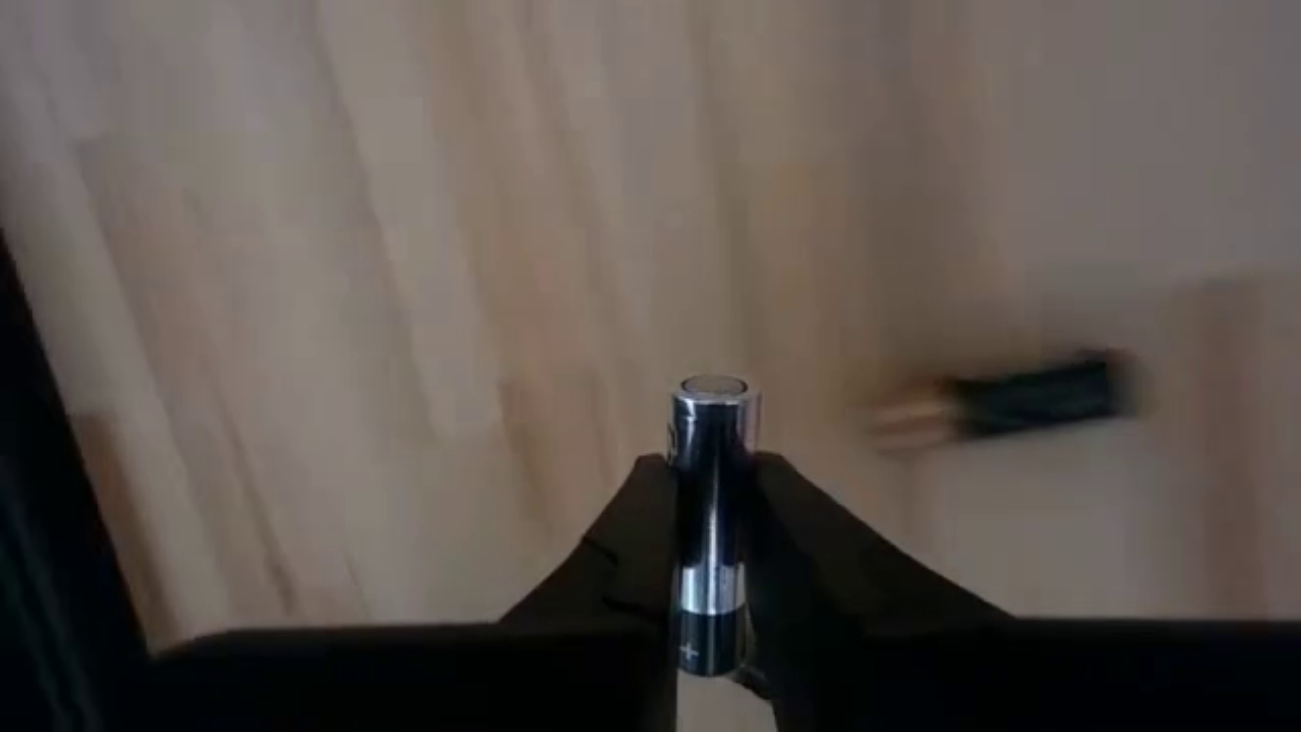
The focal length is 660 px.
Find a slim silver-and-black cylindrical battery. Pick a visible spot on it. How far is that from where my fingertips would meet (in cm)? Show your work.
Where the fingertips would meet: at (715, 487), depth ≈ 11.0 cm
Slim silver-and-black cylindrical battery: at (716, 399), depth ≈ 9.3 cm
Forward = object depth - fingertip depth = 9.3 - 11.0 = -1.7 cm
Right of the fingertips ≈ -0.1 cm
Down from the fingertips ≈ -1.5 cm
Straight-line distance = sqrt(forward^2 + right^2 + down^2) = sqrt((-1.7)^2 + (-0.1)^2 + (-1.5)^2) = 2.3 cm
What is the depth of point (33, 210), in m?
0.192
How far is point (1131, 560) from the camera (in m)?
0.130
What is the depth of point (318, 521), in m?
0.185
